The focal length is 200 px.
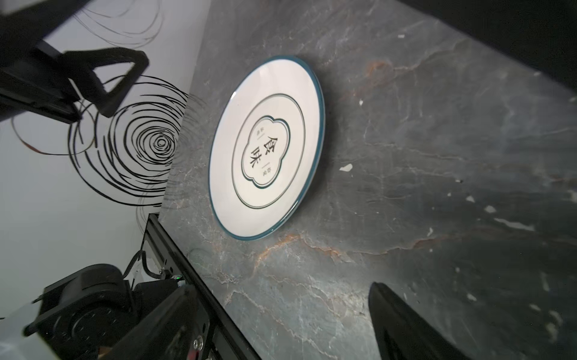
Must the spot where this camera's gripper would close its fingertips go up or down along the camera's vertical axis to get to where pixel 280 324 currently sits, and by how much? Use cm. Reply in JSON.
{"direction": "down", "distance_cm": 7.8}

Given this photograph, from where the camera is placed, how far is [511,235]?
10.1cm

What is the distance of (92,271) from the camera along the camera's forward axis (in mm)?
251

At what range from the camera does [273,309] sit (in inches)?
7.89

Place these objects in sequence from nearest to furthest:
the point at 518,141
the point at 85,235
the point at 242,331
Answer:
1. the point at 518,141
2. the point at 242,331
3. the point at 85,235

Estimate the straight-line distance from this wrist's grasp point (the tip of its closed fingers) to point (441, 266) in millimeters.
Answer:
98

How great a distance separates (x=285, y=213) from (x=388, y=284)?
94 mm

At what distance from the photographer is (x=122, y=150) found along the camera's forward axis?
1.630ft

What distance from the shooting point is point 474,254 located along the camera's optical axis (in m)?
0.110

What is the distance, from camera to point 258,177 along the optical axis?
0.248 m

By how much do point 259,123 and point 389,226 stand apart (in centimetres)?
19.2

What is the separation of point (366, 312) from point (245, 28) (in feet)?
1.344

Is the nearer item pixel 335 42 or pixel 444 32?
pixel 444 32

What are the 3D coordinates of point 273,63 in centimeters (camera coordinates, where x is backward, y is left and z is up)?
(-24.3, 1.1, 13.1)

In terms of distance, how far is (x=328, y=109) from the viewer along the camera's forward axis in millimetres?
196

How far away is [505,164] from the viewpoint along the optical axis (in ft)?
0.352

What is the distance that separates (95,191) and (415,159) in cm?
63.0

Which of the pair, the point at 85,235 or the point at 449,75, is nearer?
the point at 449,75

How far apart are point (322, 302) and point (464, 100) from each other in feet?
0.546

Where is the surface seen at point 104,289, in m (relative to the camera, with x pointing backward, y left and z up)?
(-0.228, 0.201, -0.117)

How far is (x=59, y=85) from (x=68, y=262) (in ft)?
1.546

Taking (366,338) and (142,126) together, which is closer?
(366,338)

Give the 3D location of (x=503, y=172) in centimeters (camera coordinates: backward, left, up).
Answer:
(-10.7, -11.8, 0.3)

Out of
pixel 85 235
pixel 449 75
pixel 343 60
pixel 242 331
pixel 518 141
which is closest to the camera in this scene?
pixel 518 141

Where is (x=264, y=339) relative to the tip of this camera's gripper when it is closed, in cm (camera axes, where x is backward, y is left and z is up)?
(-10.7, 1.6, -10.0)

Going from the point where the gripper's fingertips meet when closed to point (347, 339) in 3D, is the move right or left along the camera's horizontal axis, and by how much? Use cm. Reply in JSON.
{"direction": "right", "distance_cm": 4.9}

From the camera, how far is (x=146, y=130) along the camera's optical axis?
1.717 feet
